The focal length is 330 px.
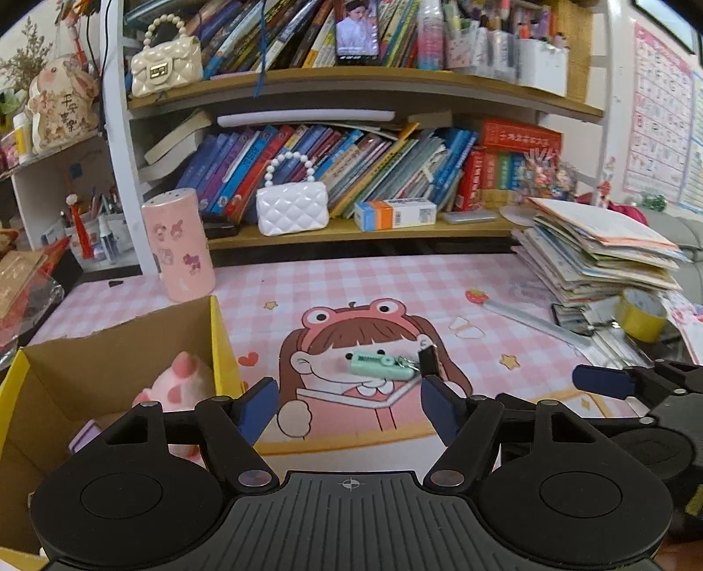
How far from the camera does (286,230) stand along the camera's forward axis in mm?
563

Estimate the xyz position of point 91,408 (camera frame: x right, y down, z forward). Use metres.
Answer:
(-0.297, 0.119, 0.270)

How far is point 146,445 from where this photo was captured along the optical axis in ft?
0.21

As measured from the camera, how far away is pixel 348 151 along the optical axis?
0.56 meters

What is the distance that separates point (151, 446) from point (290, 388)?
28.2 cm

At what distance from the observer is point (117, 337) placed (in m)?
0.25

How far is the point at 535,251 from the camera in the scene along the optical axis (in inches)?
20.19

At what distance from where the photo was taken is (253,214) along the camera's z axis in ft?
1.95

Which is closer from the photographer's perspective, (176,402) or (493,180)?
(176,402)

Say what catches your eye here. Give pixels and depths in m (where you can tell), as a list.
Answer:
- white quilted purse (292, 206): 0.546 m
- desk (440, 281): 0.518 m
- pink cylindrical holder (178, 243): 0.422 m
- pink plush toy (185, 378): 0.245 m
- mint-green stapler (380, 365): 0.349 m
- open yellow cardboard box (220, 334)

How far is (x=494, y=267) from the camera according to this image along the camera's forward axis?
556 mm

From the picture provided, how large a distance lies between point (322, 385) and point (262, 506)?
0.972 ft

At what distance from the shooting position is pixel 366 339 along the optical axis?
404 millimetres

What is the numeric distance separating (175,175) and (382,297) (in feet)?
1.54

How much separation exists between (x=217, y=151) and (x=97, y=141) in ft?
1.65

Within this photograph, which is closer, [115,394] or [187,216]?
[115,394]

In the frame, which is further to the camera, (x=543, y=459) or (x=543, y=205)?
(x=543, y=205)

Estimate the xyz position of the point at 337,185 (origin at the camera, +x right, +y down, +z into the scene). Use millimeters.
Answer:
(-29, -224, 594)
